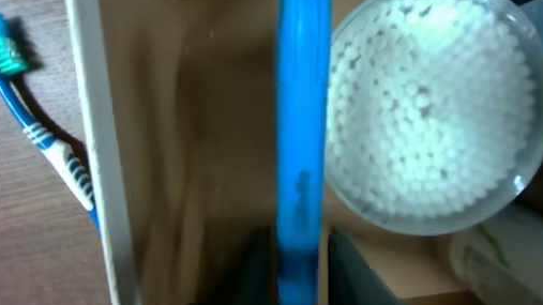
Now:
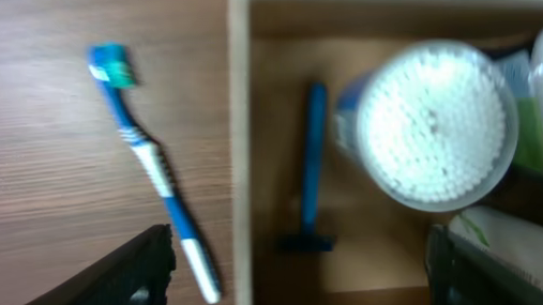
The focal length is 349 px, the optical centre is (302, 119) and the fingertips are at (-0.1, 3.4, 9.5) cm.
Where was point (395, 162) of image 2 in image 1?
[370, 164]
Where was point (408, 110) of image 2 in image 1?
[386, 87]
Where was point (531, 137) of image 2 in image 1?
out of view
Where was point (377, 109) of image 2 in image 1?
[339, 88]
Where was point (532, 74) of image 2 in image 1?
out of view
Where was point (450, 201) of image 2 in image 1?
[453, 216]
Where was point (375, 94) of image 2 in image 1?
[335, 66]
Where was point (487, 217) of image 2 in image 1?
[506, 225]
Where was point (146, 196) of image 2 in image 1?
[69, 208]
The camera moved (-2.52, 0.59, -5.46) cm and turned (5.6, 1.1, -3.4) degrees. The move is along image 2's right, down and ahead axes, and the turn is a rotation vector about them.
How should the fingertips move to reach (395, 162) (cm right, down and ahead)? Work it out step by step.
In image 1: (370, 164)
Lens distortion: small
Without the rotation = (370, 164) rotated by (-5.6, -1.1, 3.4) degrees = (360, 203)
Shift in y = 203 − 162 = 41 px
Pixels from centre = 203 − 119 = 84 px
Depth = (focal length × move down − pixels from centre × move ahead) ÷ shift = (349 × 0.59 − 84 × (-5.46)) ÷ 41 = (205.91 − (-458.64)) ÷ 41 = 664.55 ÷ 41 = 16.2 cm
Right of the camera = (x − centre x) × depth ÷ focal length = (395 − 302) × 16.2 ÷ 349 = 4.3 cm
Down from the camera = (y − centre y) × depth ÷ focal length = (162 − 119) × 16.2 ÷ 349 = 2.0 cm
Offset = (right, down, depth) − fingertips = (4.3, 2.0, 16.2) − (-0.1, 3.4, 9.5) = (4.4, -1.4, 6.7) cm
If I closed now, would that point be between the fingertips? no
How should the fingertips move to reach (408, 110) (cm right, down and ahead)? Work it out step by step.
In image 1: (386, 87)
Lens distortion: small
Without the rotation = (386, 87) rotated by (-5.6, -1.1, 3.4) degrees = (379, 126)
Shift in x = 379 − 408 = -29 px
Pixels from centre = 379 − 302 = 77 px
Depth = (focal length × move right − pixels from centre × move ahead) ÷ shift = (349 × (-2.52) − 77 × (-5.46)) ÷ (-29) = (-879.48 − (-420.42)) ÷ (-29) = -459.06 ÷ (-29) = 15.8 cm
Right of the camera = (x − centre x) × depth ÷ focal length = (408 − 302) × 15.8 ÷ 349 = 4.8 cm
Down from the camera = (y − centre y) × depth ÷ focal length = (110 − 119) × 15.8 ÷ 349 = -0.4 cm
Offset = (right, down, depth) − fingertips = (4.8, -0.4, 15.8) − (-0.1, 3.4, 9.5) = (4.9, -3.8, 6.3) cm
If I closed now, would that point be between the fingertips? no
